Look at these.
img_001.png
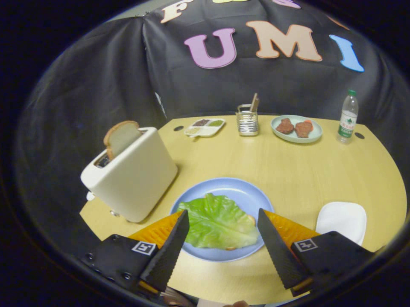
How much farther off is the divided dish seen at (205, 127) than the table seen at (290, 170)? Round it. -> Approximately 32 centimetres.
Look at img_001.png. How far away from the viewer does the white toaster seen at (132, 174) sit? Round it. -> Approximately 26 centimetres.
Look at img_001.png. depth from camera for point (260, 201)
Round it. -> Approximately 25 centimetres.
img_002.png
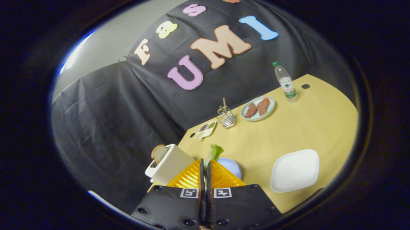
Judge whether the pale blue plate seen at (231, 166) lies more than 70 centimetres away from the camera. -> Nope.
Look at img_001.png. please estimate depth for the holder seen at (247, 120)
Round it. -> Approximately 48 centimetres.
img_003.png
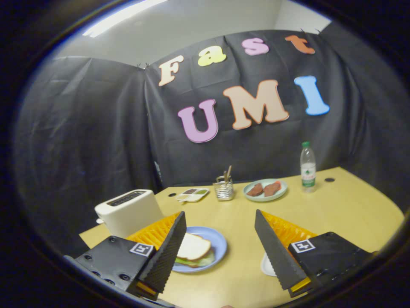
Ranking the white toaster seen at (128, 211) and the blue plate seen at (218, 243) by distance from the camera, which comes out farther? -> The white toaster.
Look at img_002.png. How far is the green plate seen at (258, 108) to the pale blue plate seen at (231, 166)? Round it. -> Approximately 39 centimetres.
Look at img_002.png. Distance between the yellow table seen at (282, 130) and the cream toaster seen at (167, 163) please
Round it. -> Approximately 48 centimetres.
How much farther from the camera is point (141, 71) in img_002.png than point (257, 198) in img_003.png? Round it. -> 37 centimetres.
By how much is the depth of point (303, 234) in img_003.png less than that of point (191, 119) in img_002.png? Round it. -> 105 centimetres.
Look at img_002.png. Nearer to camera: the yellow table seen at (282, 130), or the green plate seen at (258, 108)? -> The yellow table.
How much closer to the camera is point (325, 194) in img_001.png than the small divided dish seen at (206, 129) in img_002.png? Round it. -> 53 centimetres.
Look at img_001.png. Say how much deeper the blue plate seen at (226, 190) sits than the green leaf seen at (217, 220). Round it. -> Approximately 7 centimetres.
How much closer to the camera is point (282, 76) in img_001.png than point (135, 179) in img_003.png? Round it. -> 35 centimetres.
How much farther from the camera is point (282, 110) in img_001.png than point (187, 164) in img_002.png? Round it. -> 23 centimetres.
